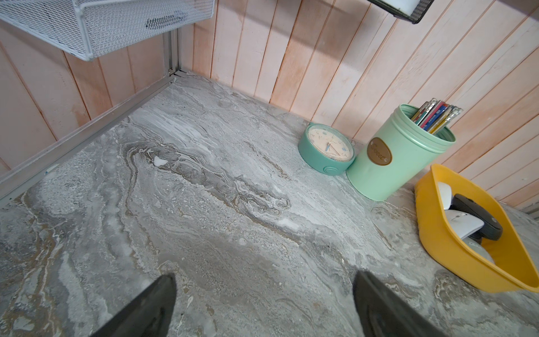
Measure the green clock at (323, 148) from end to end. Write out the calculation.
Actual size ≈ 11.2 cm
Opposite edges: (302, 134), (349, 165)
Apparent size = √((349 − 302)² + (165 − 134)²) = 56 px
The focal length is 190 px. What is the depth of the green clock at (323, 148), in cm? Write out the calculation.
Distance from the camera = focal length × actual size / apparent size = 190 × 11.2 / 56 = 38.0 cm
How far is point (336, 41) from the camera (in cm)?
43.7
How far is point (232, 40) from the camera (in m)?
0.477
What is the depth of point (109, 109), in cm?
39.5
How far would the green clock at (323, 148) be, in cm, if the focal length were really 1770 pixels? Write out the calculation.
Distance from the camera = focal length × actual size / apparent size = 1770 × 11.2 / 56 = 354.0 cm
